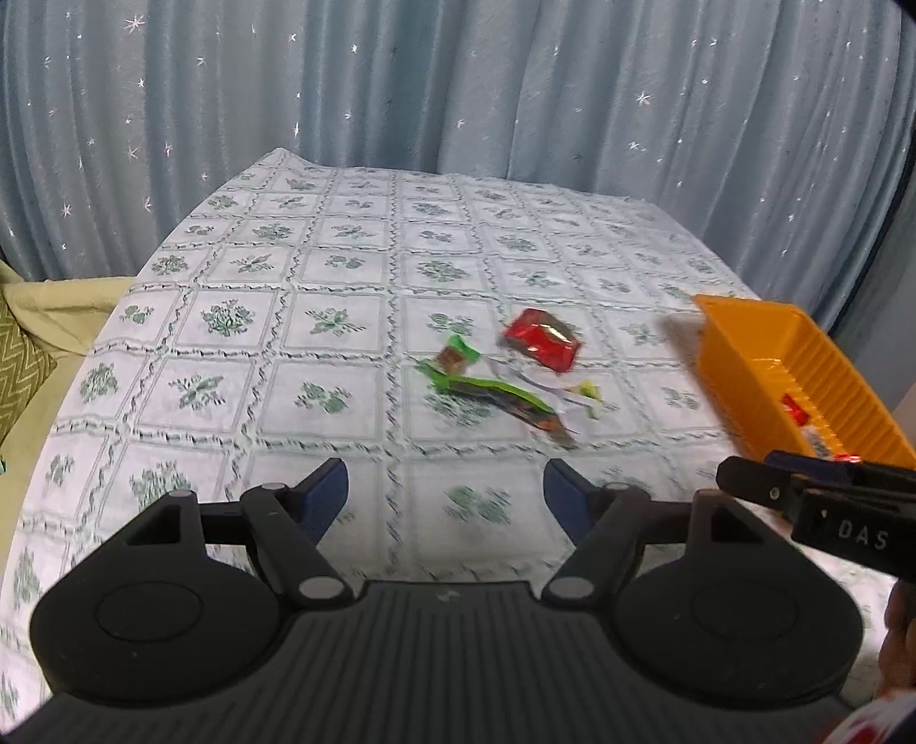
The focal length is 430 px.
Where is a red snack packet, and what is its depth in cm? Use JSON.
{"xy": [543, 340], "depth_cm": 34.5}
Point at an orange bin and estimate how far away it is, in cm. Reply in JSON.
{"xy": [785, 372], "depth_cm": 39.8}
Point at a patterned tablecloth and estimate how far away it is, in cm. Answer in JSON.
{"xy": [321, 365], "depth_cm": 32.2}
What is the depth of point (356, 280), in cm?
40.6
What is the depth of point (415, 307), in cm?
38.9
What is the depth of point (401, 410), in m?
0.300
